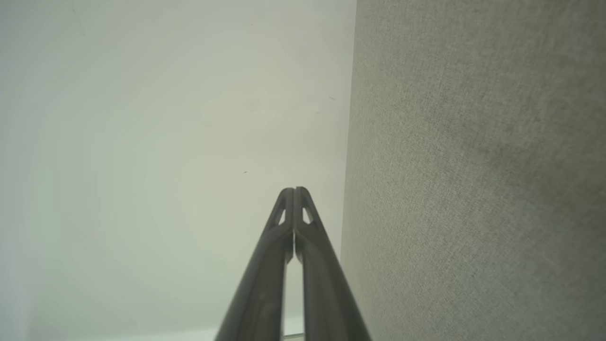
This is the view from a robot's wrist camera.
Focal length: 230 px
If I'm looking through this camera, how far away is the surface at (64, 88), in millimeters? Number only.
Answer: 422
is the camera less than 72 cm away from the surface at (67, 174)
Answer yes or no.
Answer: Yes
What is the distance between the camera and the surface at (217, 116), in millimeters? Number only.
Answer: 491
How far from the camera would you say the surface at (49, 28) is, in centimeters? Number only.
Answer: 37.7
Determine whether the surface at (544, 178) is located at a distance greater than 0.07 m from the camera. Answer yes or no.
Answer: Yes
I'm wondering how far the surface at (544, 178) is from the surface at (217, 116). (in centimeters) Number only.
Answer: 50.9
